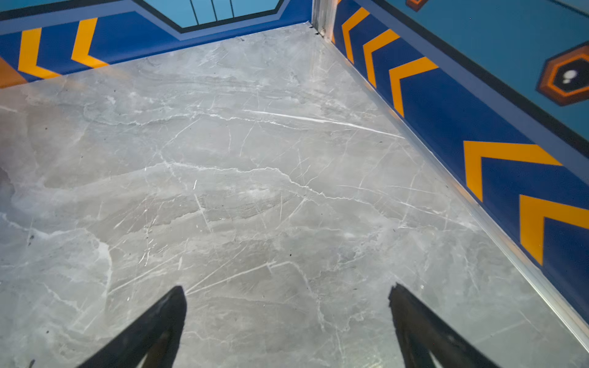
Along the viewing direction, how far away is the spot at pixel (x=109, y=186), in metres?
0.243
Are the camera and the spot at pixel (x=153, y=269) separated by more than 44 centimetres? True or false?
False
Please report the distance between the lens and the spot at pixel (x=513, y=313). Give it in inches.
6.9
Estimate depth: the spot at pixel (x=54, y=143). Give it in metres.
0.277
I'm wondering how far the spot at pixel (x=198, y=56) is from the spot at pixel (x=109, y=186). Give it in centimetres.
25.7
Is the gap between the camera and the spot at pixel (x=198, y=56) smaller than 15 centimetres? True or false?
False
